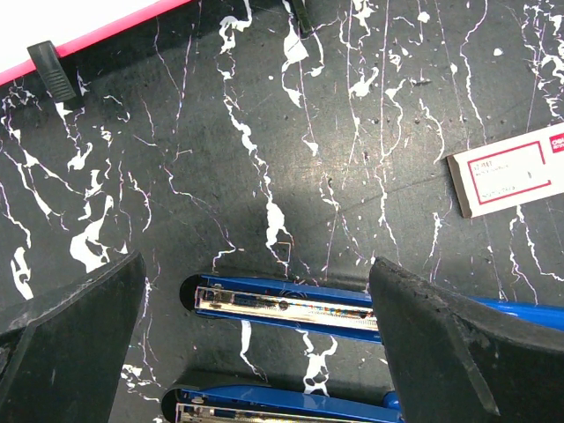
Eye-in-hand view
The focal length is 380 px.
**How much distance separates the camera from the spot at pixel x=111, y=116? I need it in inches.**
Approximately 9.6 inches

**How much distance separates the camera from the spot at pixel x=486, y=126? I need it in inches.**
Approximately 9.3 inches

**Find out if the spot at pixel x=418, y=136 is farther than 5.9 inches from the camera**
Yes

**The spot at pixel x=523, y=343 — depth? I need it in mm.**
Approximately 67 millimeters

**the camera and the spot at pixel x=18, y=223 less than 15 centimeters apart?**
No

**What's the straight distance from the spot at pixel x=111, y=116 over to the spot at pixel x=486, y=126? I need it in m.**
Approximately 0.236 meters

